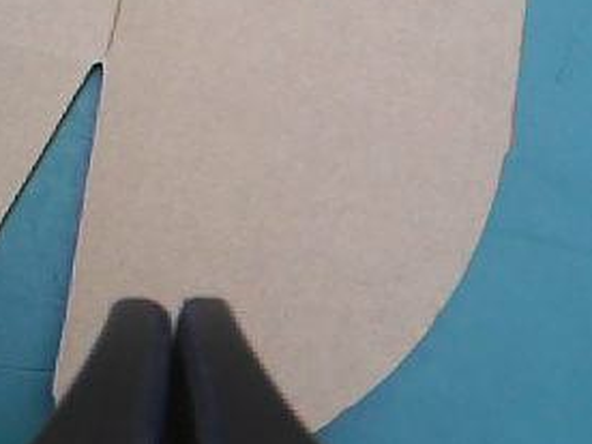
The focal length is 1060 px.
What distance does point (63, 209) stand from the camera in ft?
0.789

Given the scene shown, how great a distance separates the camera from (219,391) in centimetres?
9.8

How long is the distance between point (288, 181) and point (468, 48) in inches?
2.19

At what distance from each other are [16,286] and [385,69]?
3.97 inches

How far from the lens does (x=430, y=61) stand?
26.0 cm

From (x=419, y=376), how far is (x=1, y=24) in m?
0.126

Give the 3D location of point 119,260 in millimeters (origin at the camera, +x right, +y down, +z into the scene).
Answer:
(-40, 9, 241)

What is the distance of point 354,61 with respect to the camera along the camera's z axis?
10.09 inches

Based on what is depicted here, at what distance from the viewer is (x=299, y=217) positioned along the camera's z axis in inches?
9.81

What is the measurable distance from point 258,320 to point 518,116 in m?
0.080

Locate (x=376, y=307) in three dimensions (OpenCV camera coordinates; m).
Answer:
(0.018, 0.019, 0.250)

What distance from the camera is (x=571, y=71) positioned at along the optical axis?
0.266 m

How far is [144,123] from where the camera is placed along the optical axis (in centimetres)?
24.6

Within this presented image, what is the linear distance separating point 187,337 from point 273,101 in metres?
0.149

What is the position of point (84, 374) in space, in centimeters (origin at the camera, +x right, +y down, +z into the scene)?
(-2.0, 1.4, 10.0)

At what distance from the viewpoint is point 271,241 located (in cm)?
24.7

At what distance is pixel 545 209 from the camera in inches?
10.27
